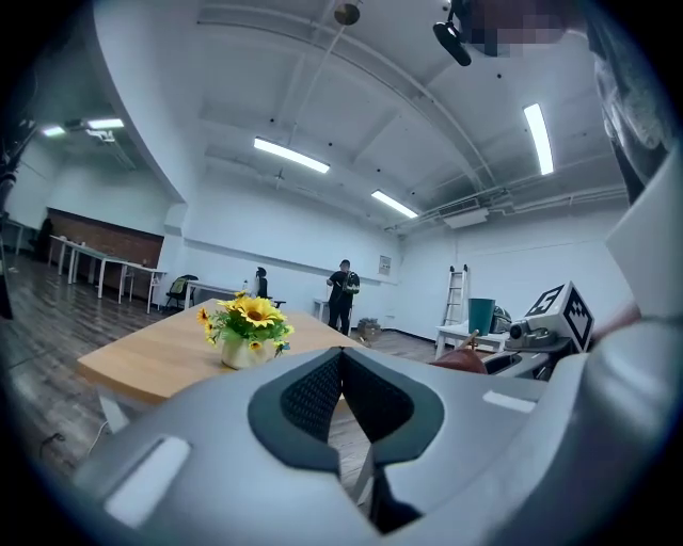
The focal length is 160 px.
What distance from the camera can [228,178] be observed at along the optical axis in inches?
110.69

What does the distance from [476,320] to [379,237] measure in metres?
3.90

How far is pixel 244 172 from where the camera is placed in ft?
9.28

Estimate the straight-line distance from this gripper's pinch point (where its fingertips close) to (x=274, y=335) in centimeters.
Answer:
28.7

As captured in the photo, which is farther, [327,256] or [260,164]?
[327,256]

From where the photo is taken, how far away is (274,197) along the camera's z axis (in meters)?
3.31

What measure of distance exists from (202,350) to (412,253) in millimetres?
5103

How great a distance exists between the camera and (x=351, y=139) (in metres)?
2.32

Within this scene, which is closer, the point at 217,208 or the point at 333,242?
the point at 217,208

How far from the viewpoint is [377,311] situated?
4.53 m

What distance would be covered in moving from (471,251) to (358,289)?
284.2 centimetres

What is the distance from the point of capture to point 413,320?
410.4 centimetres

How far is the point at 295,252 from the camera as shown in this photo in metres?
3.52

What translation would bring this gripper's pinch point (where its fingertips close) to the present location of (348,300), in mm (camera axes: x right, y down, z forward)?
(127, 557, 3012)

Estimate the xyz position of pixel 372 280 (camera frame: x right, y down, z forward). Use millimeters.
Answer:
(891, 334, 4499)

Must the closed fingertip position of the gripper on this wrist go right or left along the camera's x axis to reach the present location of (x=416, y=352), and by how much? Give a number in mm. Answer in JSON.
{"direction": "right", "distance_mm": 1474}

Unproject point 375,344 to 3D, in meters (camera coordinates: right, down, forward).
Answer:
(0.707, 1.601, 3.169)

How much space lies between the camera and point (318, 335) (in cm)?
74.5

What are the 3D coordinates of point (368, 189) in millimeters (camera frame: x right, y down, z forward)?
(614, -1812, 3392)

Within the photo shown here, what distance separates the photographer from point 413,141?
213.8 centimetres

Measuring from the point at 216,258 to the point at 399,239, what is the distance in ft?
16.68

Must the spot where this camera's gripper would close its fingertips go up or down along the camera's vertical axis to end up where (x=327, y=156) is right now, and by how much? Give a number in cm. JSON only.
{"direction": "up", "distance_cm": 211.1}

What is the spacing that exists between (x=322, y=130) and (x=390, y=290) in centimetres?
434.3

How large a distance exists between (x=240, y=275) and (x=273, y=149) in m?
2.45
